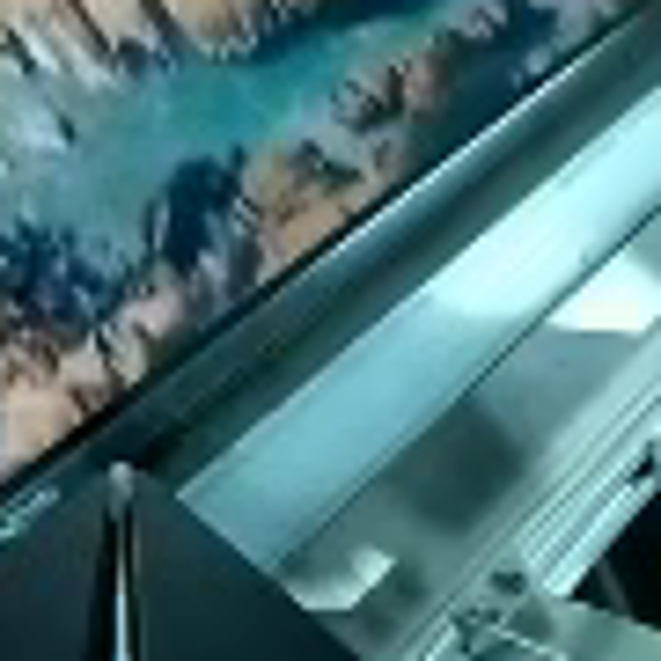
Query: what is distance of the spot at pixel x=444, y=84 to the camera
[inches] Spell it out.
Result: Twenty-five inches.
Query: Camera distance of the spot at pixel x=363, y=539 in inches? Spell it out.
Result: Twenty-two inches.
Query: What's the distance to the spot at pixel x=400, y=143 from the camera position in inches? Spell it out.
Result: Twenty-four inches.
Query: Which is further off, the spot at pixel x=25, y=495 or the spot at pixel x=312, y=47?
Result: The spot at pixel x=312, y=47.
